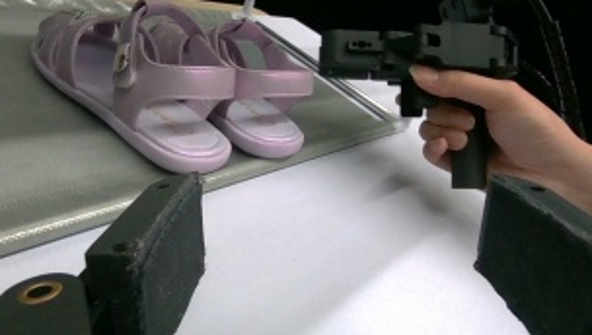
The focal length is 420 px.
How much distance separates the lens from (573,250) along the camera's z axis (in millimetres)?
73

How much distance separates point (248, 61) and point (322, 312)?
6.73 inches

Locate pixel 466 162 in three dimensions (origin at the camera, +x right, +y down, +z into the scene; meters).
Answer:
(0.122, -0.003, 0.298)

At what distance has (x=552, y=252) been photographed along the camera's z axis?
78mm

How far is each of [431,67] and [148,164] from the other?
0.191m

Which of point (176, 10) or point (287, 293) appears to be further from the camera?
point (176, 10)

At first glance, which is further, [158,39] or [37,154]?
[158,39]

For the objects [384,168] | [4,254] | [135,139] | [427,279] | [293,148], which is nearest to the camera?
[4,254]

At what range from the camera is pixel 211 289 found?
198 millimetres

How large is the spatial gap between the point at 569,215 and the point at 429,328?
0.563 feet

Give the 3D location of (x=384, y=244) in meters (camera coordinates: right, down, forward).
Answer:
(0.058, 0.050, 0.276)

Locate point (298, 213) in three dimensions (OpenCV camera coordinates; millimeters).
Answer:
(2, 29, 269)

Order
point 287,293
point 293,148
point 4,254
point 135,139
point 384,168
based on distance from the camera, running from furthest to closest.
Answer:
point 384,168 → point 293,148 → point 135,139 → point 287,293 → point 4,254

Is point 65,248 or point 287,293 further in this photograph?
point 287,293

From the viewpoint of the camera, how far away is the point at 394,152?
0.392 m

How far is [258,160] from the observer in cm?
28.7

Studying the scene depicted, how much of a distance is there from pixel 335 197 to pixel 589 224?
0.224 meters

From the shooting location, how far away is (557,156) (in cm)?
26.5

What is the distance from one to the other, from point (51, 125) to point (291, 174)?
0.151m

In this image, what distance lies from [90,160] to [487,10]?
27.7 centimetres

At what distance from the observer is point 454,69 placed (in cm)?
28.0

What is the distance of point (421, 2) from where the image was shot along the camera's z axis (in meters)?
1.213

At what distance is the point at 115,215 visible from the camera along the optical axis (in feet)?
0.676
